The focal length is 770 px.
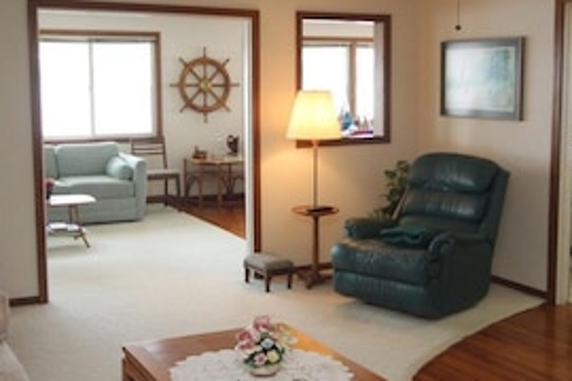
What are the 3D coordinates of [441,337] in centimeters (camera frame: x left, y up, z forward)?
(-94, -89, 473)

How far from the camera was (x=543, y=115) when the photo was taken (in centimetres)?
548

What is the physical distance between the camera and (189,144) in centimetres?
1011

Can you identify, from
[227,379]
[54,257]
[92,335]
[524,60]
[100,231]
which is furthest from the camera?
[100,231]

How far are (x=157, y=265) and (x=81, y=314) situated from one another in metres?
1.49

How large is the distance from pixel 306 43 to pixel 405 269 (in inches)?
241

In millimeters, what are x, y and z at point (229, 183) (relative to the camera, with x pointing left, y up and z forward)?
(749, 106, 10149)

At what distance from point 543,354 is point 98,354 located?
2525mm

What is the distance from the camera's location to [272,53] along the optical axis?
5936 mm

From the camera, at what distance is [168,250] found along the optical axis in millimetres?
7162

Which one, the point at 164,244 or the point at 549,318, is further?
the point at 164,244

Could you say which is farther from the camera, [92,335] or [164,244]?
[164,244]

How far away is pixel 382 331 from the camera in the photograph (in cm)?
483

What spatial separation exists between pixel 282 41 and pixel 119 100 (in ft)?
14.3

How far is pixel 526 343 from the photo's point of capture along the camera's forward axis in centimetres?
463

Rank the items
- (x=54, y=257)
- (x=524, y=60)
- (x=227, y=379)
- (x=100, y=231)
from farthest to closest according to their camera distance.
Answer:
(x=100, y=231) → (x=54, y=257) → (x=524, y=60) → (x=227, y=379)

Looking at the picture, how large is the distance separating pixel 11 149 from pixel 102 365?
68.3 inches

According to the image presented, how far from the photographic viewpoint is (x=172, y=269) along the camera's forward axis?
253 inches

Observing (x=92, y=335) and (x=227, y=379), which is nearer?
(x=227, y=379)

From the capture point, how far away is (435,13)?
634 cm

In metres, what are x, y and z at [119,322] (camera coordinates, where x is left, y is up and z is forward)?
(1.07, -0.85, 4.95)

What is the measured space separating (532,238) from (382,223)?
111cm

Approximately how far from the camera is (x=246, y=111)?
6.02 metres
